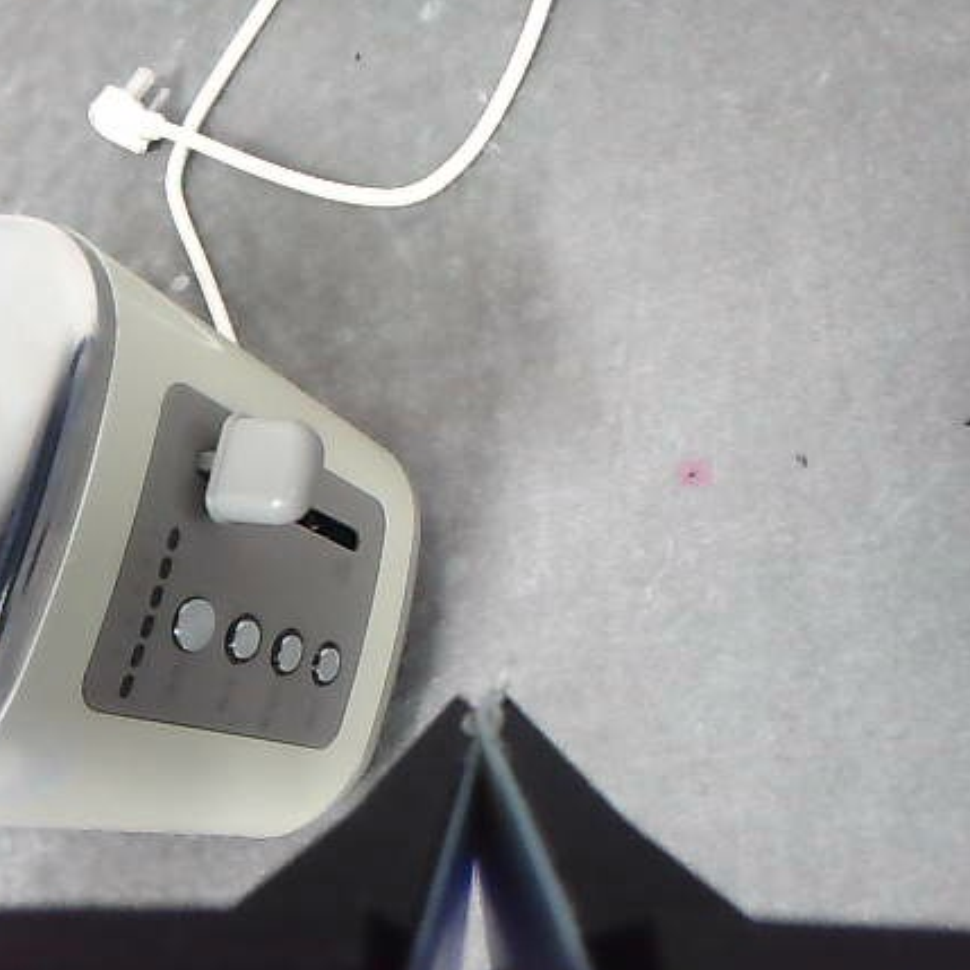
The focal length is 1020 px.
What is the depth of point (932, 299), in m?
0.338
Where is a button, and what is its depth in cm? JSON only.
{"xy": [193, 629], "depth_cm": 26.4}
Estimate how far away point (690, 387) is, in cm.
36.2
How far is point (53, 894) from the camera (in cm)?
41.0
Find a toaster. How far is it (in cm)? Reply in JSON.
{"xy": [87, 573], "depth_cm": 23.4}
